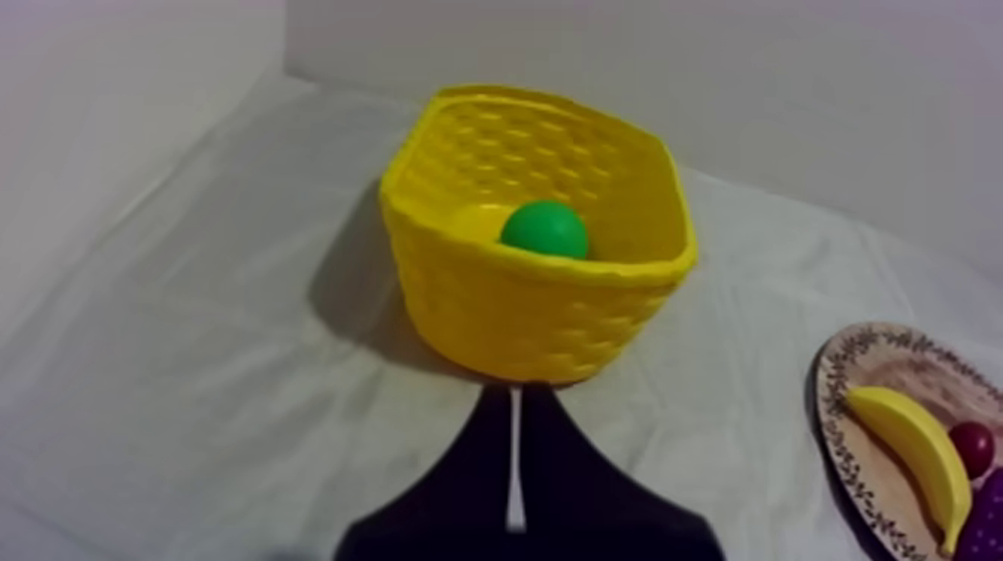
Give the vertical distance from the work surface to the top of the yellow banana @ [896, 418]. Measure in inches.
~1.5 in.
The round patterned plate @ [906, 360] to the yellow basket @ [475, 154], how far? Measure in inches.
~18.3 in.
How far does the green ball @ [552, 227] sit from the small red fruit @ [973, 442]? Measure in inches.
~15.7 in.
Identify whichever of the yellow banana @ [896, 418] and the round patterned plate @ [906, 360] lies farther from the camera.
The round patterned plate.
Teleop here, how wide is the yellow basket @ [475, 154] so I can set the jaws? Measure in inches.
~7.3 in.
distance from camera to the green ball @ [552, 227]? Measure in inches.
~16.7 in.
